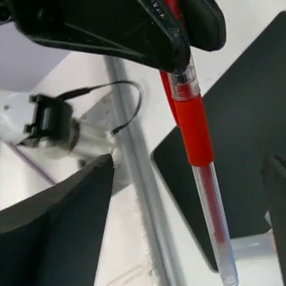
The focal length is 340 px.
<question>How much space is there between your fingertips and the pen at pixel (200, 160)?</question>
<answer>Approximately 0.026 m.</answer>
